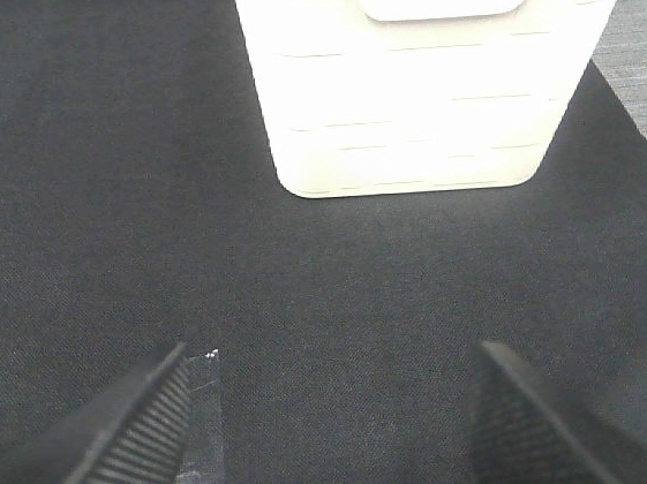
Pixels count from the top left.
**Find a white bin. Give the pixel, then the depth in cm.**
(420,93), 37.2 cm

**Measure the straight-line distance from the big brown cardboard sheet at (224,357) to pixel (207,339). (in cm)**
I can't see the big brown cardboard sheet here.

